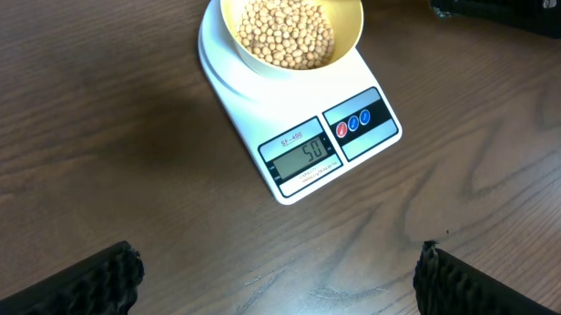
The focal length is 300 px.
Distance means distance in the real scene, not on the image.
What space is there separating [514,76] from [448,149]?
144mm

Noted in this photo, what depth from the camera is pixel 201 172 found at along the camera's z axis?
0.28 metres

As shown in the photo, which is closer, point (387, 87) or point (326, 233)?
point (326, 233)

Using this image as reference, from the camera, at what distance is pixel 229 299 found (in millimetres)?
261

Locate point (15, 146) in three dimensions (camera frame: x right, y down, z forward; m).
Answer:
(-0.237, -0.010, 0.264)

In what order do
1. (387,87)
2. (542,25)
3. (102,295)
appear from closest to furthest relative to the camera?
(102,295) < (542,25) < (387,87)

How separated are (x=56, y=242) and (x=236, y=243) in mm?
153

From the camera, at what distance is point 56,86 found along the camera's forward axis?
28.0 centimetres

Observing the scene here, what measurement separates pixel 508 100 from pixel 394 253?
9.44 inches

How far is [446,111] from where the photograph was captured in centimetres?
33.7

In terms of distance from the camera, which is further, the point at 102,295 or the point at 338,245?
the point at 338,245

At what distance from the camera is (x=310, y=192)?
29.3cm

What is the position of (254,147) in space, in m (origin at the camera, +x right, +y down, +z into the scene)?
(-0.024, -0.010, 0.272)

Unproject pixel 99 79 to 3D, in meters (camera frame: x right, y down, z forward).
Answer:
(-0.177, -0.076, 0.288)

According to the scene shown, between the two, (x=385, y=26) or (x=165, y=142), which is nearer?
(x=165, y=142)

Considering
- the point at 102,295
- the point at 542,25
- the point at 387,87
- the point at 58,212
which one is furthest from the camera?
the point at 387,87

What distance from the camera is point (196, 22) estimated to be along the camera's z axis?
1.038 feet

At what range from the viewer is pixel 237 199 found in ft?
0.92

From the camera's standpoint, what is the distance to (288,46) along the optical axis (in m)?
0.27

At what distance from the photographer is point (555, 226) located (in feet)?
1.07

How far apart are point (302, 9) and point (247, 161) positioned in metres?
0.16

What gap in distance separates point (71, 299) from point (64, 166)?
0.812 ft

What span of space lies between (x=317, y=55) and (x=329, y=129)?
0.07m
